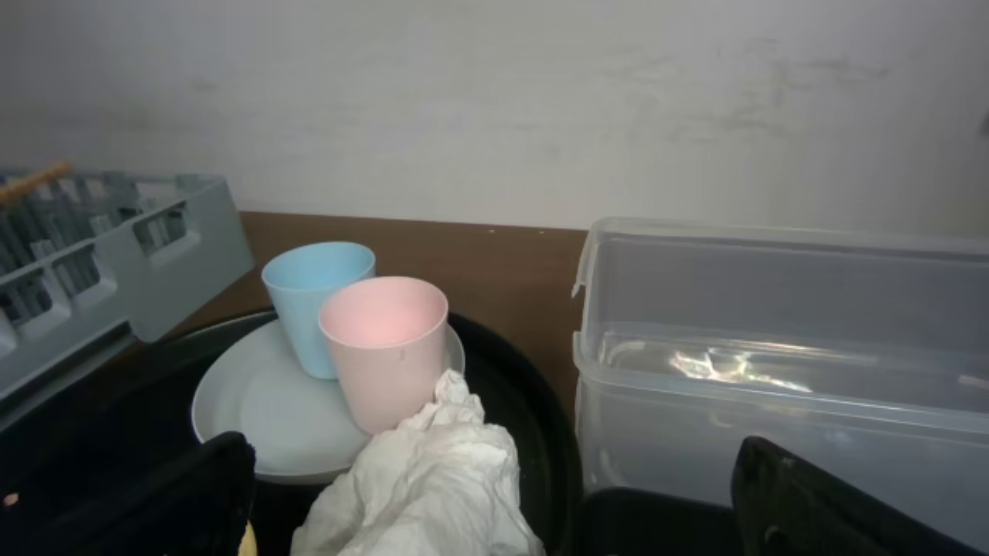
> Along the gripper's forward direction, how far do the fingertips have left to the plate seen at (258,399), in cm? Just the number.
21.9
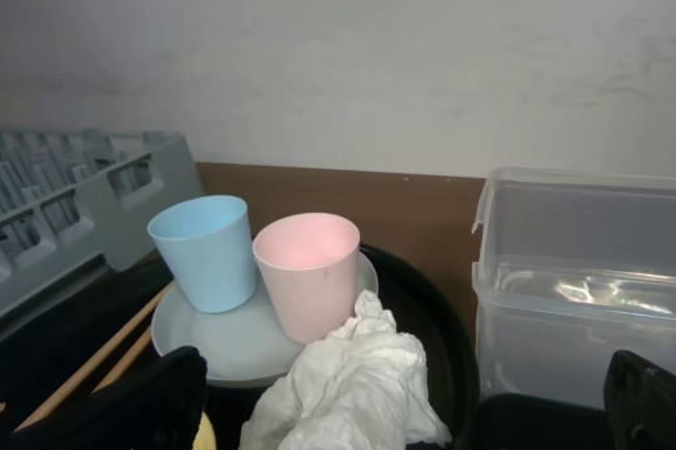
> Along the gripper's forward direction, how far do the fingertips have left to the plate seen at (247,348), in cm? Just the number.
18.5
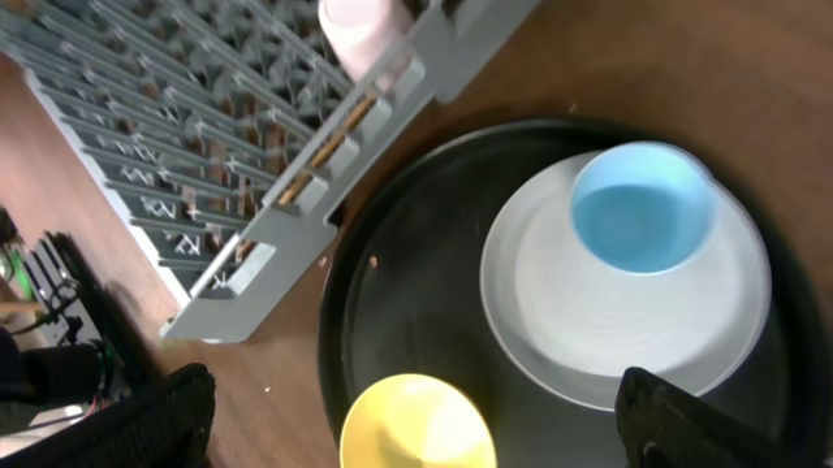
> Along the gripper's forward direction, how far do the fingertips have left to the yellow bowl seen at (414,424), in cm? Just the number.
18.0
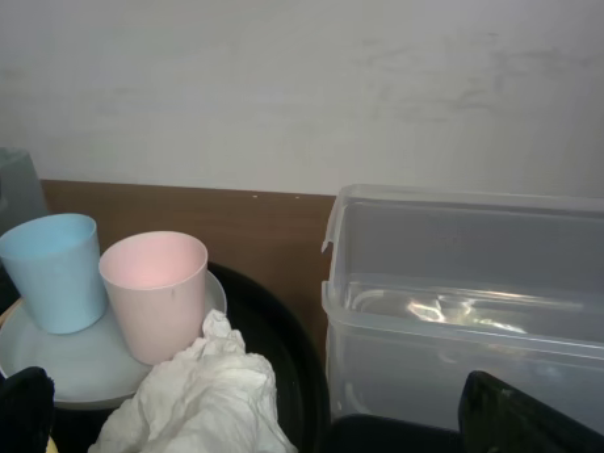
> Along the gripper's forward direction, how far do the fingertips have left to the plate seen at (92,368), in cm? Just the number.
18.6
